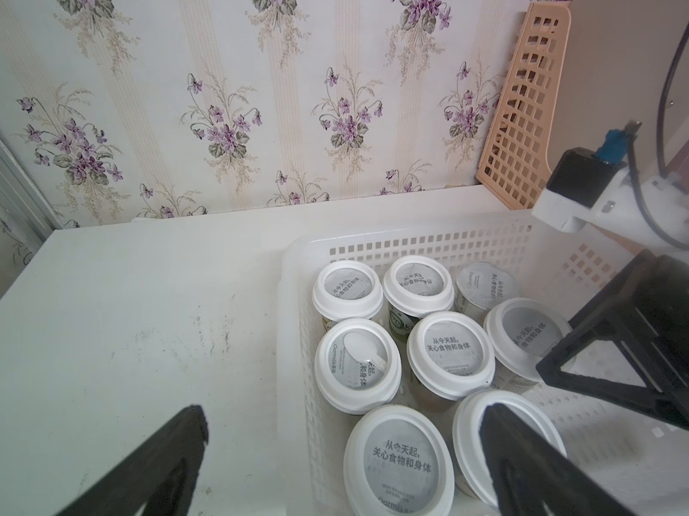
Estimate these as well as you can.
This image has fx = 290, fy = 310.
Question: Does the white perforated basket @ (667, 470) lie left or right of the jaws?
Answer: Right

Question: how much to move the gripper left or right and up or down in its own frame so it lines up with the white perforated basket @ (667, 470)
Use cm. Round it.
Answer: Right: 28 cm, down: 18 cm

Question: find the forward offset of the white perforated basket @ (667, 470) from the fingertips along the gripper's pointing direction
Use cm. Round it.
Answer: 8 cm

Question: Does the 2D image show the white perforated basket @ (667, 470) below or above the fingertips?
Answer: Below

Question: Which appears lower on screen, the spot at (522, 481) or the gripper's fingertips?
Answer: The spot at (522, 481)

